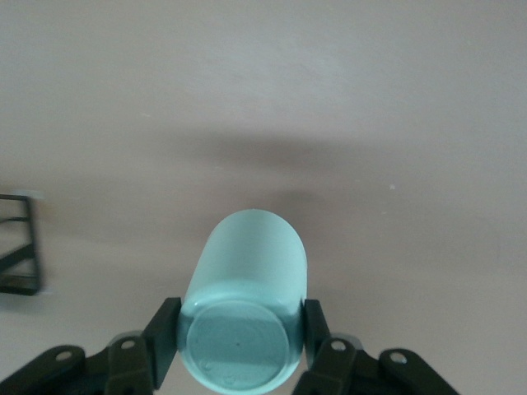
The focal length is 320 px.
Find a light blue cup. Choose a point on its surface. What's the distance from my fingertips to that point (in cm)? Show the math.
Where the fingertips would meet: at (244, 314), depth ≈ 16.4 cm
Light blue cup: at (240, 332), depth ≈ 13.2 cm
Ahead = object depth − fingertip depth = 13.2 − 16.4 = -3.2 cm
Right of the fingertips ≈ 0.1 cm
Down from the fingertips ≈ -0.4 cm
Straight-line distance = √(ahead² + right² + down²) = √((-3.2)² + 0.1² + (-0.4)²) = 3.2 cm
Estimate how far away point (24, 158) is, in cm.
36.3
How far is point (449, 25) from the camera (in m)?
0.307
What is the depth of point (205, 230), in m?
0.379
